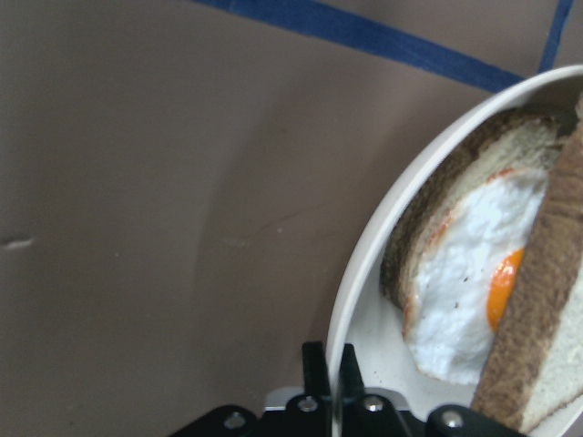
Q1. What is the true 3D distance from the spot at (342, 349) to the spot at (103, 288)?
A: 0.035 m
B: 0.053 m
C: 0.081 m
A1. C: 0.081 m

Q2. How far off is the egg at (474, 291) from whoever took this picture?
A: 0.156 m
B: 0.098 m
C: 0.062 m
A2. A: 0.156 m

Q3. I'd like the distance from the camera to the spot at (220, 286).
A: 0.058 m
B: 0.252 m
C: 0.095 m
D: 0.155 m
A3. D: 0.155 m

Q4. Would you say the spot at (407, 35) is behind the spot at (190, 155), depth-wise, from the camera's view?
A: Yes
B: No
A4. A: Yes

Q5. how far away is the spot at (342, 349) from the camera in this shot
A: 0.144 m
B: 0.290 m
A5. A: 0.144 m

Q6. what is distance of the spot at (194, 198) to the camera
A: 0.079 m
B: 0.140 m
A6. B: 0.140 m

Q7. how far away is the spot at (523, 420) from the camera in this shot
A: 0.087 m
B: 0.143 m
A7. B: 0.143 m

